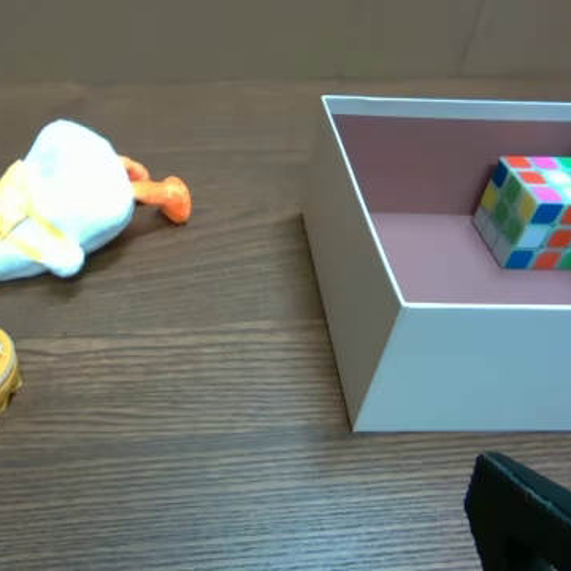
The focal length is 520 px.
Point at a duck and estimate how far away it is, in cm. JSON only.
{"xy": [54, 208], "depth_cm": 30.3}
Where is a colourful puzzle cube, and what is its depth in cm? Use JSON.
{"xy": [548, 208], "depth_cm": 31.9}
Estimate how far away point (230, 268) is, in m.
0.35
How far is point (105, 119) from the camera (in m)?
0.50
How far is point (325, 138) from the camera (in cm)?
32.2
